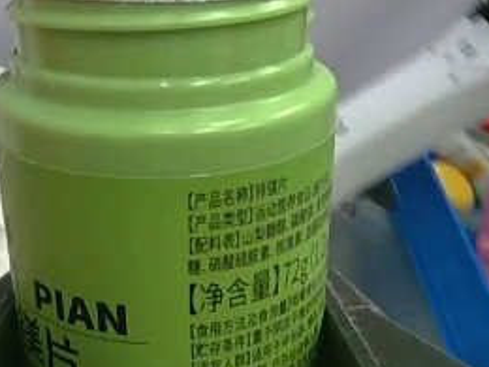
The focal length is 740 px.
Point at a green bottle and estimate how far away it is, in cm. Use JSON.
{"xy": [164, 102], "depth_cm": 8.3}
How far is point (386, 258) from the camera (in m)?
0.90
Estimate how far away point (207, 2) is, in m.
0.08
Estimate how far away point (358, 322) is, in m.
0.11
